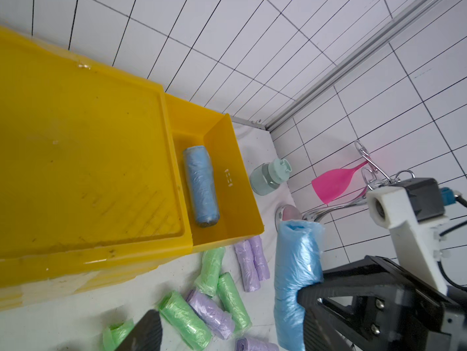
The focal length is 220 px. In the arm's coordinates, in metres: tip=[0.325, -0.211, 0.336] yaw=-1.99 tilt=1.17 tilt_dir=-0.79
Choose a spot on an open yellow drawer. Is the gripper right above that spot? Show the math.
Open yellow drawer: pixel (218, 141)
Where the gripper would land: (74, 332)
Error right in the image ≈ 0.094 m
Error up in the image ≈ 0.248 m
Image right, in the arm's axes = (cos(yaw), sin(yaw)) = (cos(-1.99), sin(-1.99)) = (-0.407, -0.913)
Image up, in the arm's axes = (-sin(yaw), cos(yaw)) = (0.913, -0.407)
Move = error right · image right + error up · image up = 0.094 · (-0.407, -0.913) + 0.248 · (0.913, -0.407) = (0.188, -0.187) m
New position = tip + move = (0.325, -0.211) + (0.188, -0.187) = (0.513, -0.398) m
Distance to move = √(0.188² + (-0.187)²) = 0.265 m
Lined up (within 0.02 m)? 0.265 ≥ 0.02, so no
